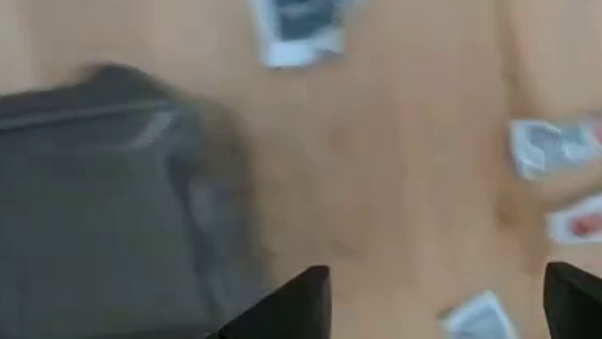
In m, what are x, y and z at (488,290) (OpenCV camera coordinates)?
(0.082, 0.053, 0.215)

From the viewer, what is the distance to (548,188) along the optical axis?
20.6 cm

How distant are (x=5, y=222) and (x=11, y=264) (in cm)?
1.9

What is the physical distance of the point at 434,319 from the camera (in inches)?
8.64

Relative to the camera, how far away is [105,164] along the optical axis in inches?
8.98

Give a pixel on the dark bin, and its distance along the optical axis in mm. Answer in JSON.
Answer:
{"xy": [42, 242], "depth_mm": 236}

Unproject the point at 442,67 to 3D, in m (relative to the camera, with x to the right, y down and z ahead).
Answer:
(0.058, -0.042, 0.207)

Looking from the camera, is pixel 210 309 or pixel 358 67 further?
pixel 210 309

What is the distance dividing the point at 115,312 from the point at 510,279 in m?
0.17

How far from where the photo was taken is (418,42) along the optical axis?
8.15 inches

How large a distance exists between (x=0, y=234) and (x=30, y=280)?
0.075 feet

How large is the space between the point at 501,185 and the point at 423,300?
61 mm

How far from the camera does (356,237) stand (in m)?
0.22

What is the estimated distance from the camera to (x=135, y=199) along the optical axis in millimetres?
229

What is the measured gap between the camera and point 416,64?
0.21 meters

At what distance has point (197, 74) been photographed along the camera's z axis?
0.22 metres

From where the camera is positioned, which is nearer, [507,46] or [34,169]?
[507,46]
